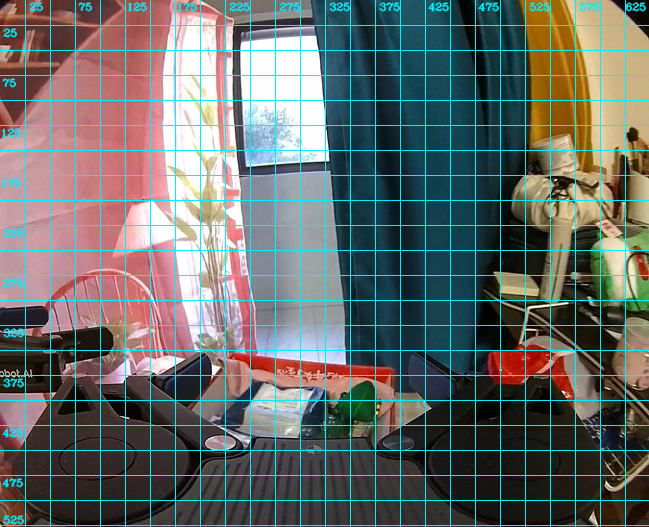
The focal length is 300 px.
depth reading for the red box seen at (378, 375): 19.5 in
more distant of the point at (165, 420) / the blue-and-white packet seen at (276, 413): the blue-and-white packet seen at (276, 413)
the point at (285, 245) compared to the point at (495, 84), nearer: the point at (495, 84)
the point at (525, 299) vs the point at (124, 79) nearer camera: the point at (525, 299)
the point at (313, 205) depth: 80.5 in
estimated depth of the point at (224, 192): 40.2 in
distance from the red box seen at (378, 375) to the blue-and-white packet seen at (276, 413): 7.3 in
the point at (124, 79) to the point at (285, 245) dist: 65.2 in
